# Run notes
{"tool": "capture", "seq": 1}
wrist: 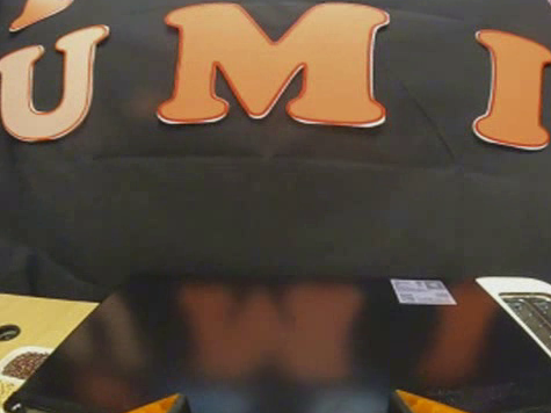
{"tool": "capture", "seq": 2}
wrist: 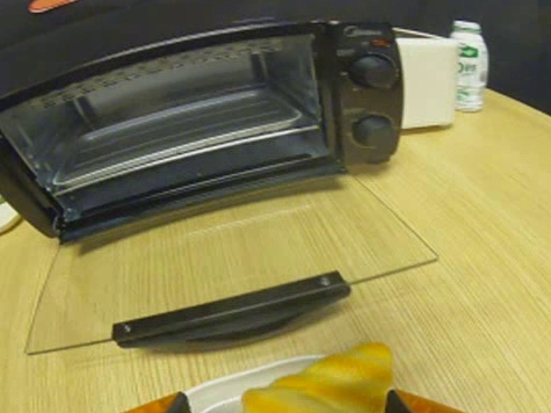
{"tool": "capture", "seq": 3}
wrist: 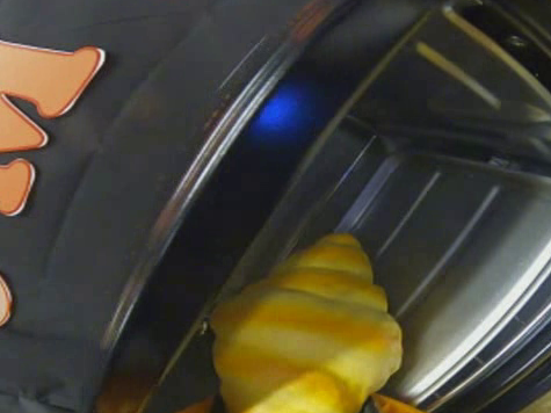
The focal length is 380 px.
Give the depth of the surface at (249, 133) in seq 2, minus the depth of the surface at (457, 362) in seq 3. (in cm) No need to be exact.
20 centimeters
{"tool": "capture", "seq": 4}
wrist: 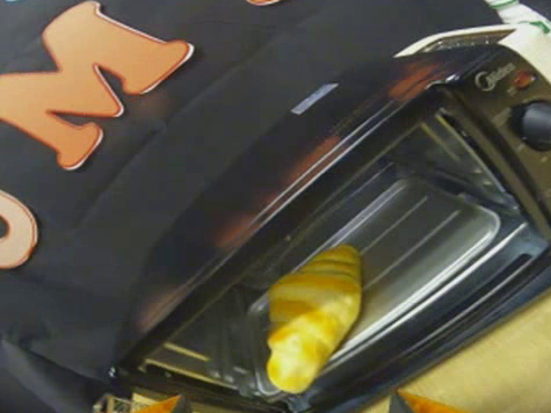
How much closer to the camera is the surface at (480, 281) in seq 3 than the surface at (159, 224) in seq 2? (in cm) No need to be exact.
22 centimeters
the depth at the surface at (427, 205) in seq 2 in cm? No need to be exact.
33 centimeters
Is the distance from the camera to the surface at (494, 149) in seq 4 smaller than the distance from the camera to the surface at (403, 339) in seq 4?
yes
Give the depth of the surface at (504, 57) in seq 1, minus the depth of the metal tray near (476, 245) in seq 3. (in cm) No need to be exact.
41 centimeters
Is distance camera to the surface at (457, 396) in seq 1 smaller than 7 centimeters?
no
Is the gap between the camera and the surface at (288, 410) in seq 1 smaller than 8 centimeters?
no
